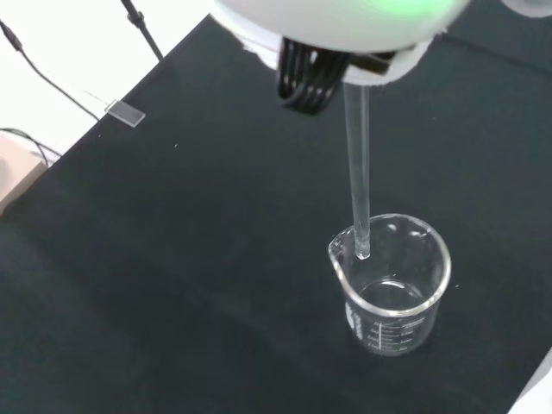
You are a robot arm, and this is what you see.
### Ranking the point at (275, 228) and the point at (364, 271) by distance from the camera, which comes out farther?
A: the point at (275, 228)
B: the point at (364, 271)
A

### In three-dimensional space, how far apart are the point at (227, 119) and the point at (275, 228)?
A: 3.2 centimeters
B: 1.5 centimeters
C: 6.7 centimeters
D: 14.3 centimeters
D

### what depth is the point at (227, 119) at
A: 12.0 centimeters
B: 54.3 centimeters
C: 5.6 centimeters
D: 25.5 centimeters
B

